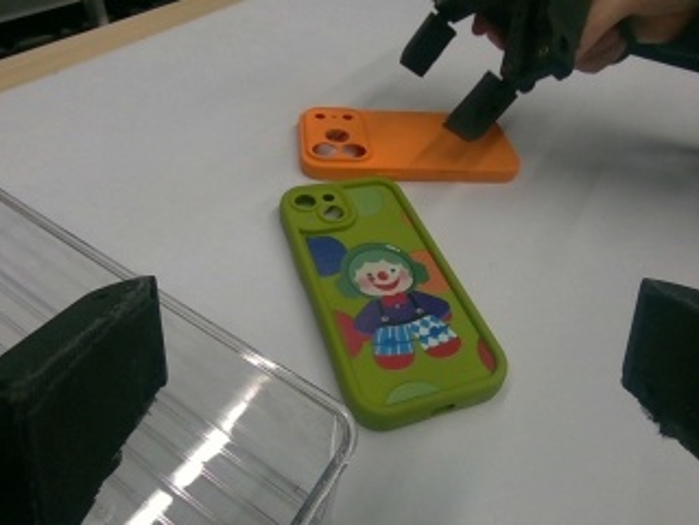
Report the depth value at pixel (405, 241). No need to be exact.
Answer: It's 26 cm away.
Which is closest to the camera between pixel (420, 368) and pixel (16, 235)?
Answer: Pretty sure it's pixel (420, 368).
what is distance between pixel (405, 241) and pixel (16, 235)
No need to be exact.
Answer: Roughly 21 cm in a straight line.
I need to know which of pixel (344, 362) and pixel (232, 222) is farther from the camera.
Answer: Pixel (232, 222) lies farther out.
Estimate the real-world distance between pixel (621, 346) and pixel (232, 222). No need to be exact.
Answer: It comes to 22 cm.
how far away is pixel (621, 346) from the camera in this shot
No need to be exact.
Answer: Somewhere near 24 cm.
Camera distance of pixel (300, 117)? No need to be exact.
Answer: About 34 cm.
